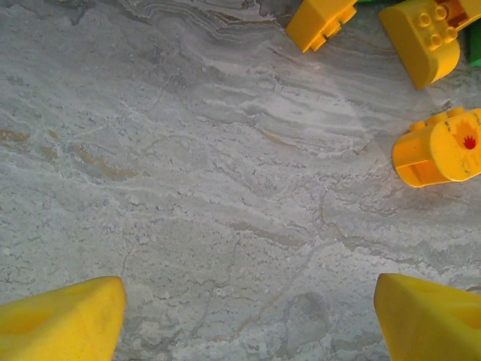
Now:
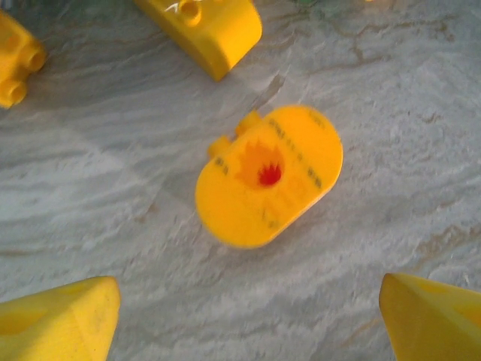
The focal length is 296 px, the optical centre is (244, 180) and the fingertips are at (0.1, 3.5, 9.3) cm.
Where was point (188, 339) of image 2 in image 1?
[364, 248]
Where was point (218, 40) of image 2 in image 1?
[438, 64]
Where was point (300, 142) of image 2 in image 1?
out of view
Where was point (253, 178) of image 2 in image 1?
[461, 140]
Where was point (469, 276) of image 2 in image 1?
out of view
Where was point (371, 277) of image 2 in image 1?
out of view
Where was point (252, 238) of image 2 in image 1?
[455, 176]
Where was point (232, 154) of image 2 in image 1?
[453, 122]
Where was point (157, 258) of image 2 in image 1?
[359, 182]
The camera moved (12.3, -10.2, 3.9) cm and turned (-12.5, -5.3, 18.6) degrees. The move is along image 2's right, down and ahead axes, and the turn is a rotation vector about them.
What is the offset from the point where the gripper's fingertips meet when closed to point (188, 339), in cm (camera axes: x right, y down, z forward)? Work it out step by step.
Same point in image 1: (364, 248)
Lens distortion: small
Without the rotation = (364, 248) rotated by (12.5, 5.3, -18.6) degrees = (401, 138)
Disparity in x = 401 − 188 = 213 px
Pixels from centre = 401 − 244 = 157 px
Depth = (focal length × move right − pixels from centre × move ahead) ÷ disparity = (296 × 12.3 − 157 × 3.9) ÷ 213 = (3640.8 − 612.3) ÷ 213 = 3028.5 ÷ 213 = 14.2 cm
Right of the camera = (x − centre x) × depth ÷ focal length = (188 − 244) × 14.2 ÷ 296 = -2.7 cm
Down from the camera = (y − centre y) × depth ÷ focal length = (339 − 180) × 14.2 ÷ 296 = 7.6 cm
Offset = (right, down, depth) − fingertips = (-2.7, 7.6, 14.2) − (0.1, 3.5, 9.3) = (-2.8, 4.1, 4.9) cm
Would closing now pinch that exact spot? no
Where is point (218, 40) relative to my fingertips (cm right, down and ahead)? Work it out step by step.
Same point in image 1: (438, 64)
Lens distortion: small
Without the rotation = (438, 64) rotated by (12.5, 5.3, -18.6) degrees = (443, -108)
Disparity in x = 443 − 218 = 225 px
Pixels from centre = 443 − 244 = 199 px
Depth = (focal length × move right − pixels from centre × move ahead) ÷ disparity = (296 × 12.3 − 199 × 3.9) ÷ 225 = (3640.8 − 776.1) ÷ 225 = 2864.7 ÷ 225 = 12.7 cm
Right of the camera = (x − centre x) × depth ÷ focal length = (218 − 244) × 12.7 ÷ 296 = -1.1 cm
Down from the camera = (y − centre y) × depth ÷ focal length = (40 − 180) × 12.7 ÷ 296 = -6.0 cm
Offset = (right, down, depth) − fingertips = (-1.1, -6.0, 12.7) − (0.1, 3.5, 9.3) = (-1.2, -9.5, 3.4) cm
Would closing now pinch that exact spot? no
